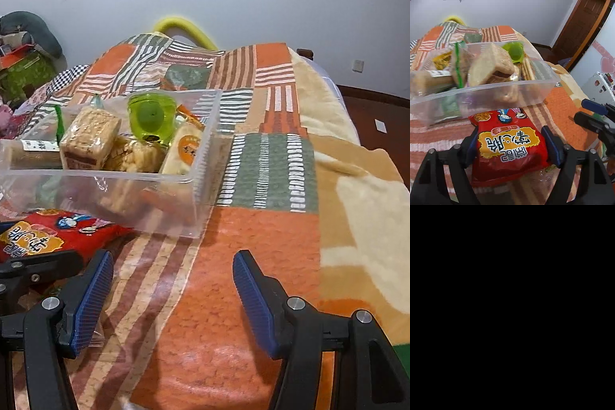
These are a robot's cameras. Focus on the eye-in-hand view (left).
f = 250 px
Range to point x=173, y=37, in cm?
131.3 cm
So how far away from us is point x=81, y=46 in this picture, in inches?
52.7 in
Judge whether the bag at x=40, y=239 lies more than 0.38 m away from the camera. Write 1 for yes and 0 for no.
0
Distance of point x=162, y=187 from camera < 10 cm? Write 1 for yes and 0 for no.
0
